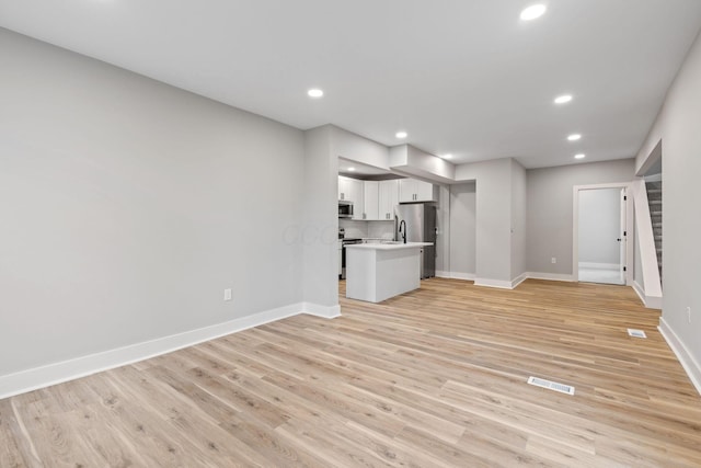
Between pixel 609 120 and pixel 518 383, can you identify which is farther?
pixel 609 120

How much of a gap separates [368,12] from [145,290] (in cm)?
296

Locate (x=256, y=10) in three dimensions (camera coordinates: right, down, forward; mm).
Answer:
(-616, -1469, 2123)

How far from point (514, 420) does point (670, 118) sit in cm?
339

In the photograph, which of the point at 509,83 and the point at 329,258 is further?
the point at 329,258

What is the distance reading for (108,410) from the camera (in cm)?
212

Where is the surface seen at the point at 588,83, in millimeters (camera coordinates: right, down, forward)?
(2347, -1478, 3182)

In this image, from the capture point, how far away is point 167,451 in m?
1.73

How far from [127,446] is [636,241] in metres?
8.12

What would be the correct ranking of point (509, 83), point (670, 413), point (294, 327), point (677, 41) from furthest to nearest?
point (294, 327), point (509, 83), point (677, 41), point (670, 413)

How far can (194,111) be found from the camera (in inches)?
133

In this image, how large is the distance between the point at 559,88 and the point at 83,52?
170 inches

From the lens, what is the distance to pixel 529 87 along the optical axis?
10.6 feet

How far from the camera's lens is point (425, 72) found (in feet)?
9.68

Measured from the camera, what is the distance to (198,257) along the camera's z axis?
11.2ft

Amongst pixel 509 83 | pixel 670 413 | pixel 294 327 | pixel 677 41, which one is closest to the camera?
pixel 670 413

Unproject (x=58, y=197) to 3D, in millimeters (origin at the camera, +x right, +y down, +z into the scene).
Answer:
(-2274, -282, 2516)

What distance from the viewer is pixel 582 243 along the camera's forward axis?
943cm

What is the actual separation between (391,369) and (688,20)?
332 centimetres

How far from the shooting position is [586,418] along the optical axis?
201 cm

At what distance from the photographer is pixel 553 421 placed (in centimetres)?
198

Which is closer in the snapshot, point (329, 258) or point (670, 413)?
point (670, 413)

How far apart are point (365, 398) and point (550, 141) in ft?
16.9
